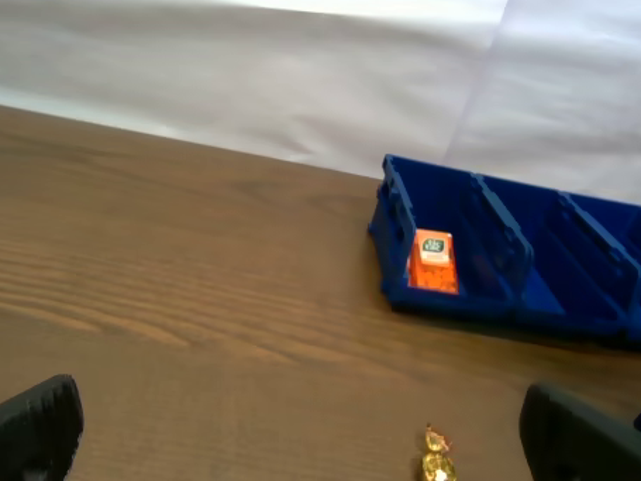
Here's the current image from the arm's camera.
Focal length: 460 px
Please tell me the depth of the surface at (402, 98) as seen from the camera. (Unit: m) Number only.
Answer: 0.560
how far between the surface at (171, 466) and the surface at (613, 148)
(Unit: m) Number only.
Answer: 0.630
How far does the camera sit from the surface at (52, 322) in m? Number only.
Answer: 0.301
